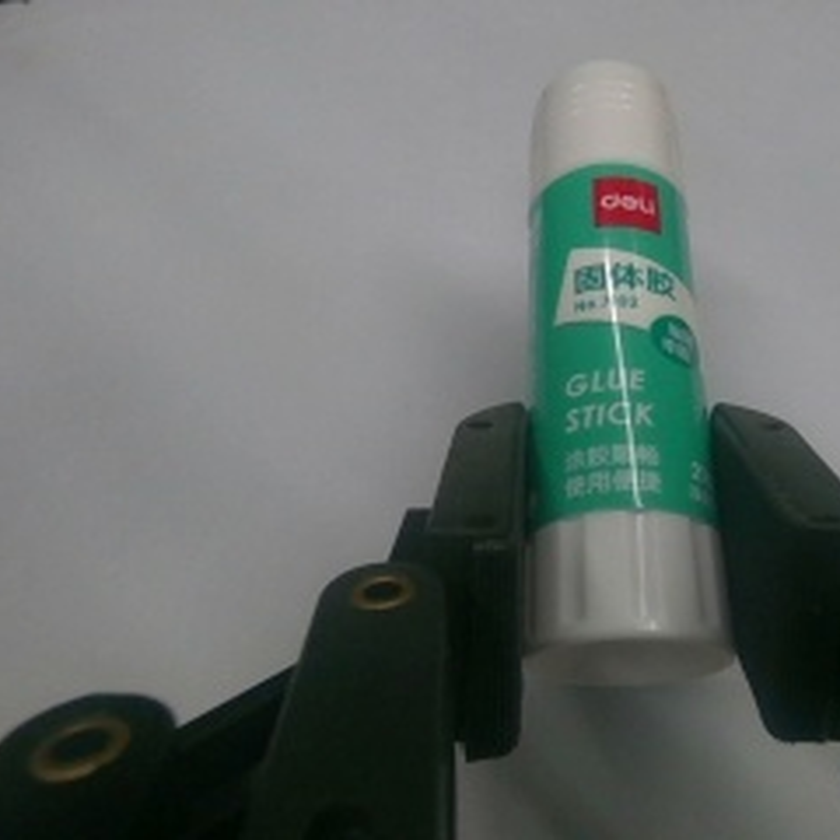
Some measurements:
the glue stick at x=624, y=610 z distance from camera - 3 in.
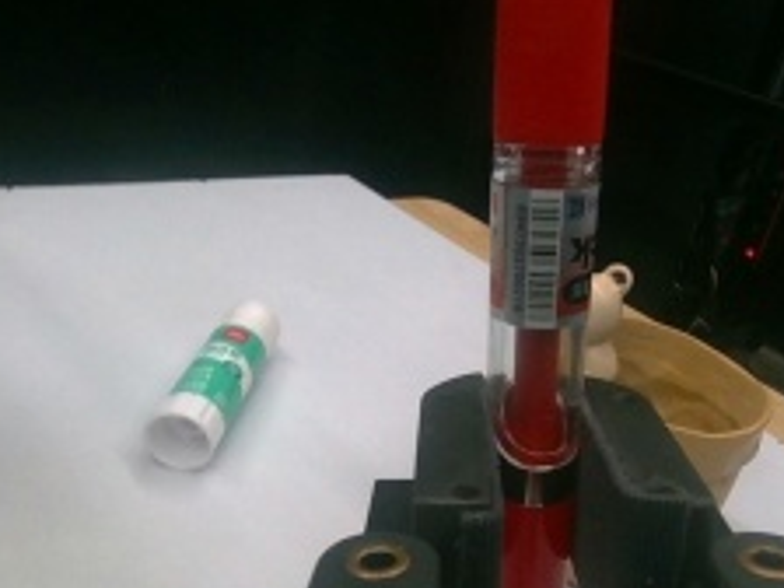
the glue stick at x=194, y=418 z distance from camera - 10 in.
